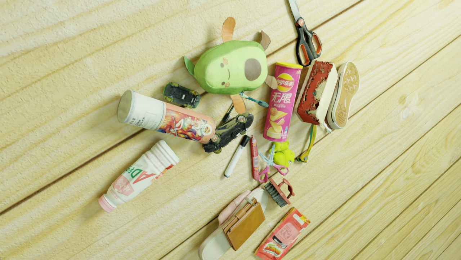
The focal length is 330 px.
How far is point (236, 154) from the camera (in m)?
0.909
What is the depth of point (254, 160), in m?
0.945
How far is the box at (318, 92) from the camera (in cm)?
91.8
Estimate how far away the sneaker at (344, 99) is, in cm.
100.3
